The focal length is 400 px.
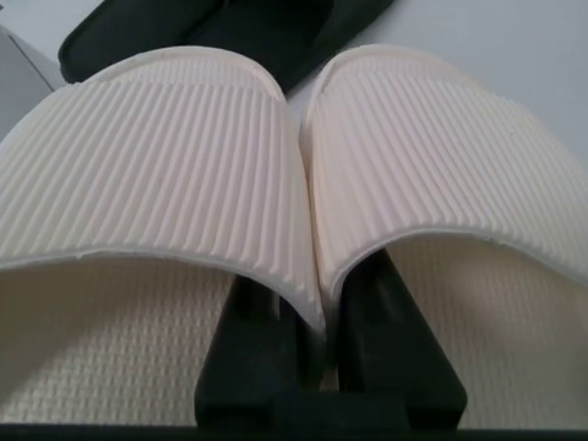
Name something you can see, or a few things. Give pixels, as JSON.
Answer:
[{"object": "white slippers", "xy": [159, 159]}]

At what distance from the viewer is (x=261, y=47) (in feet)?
1.107

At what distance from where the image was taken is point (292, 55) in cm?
33.4

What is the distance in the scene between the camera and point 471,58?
0.329 metres

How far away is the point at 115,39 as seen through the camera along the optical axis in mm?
316

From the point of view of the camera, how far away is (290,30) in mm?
346

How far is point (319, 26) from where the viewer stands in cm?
34.7

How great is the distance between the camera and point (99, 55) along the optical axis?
12.29 inches
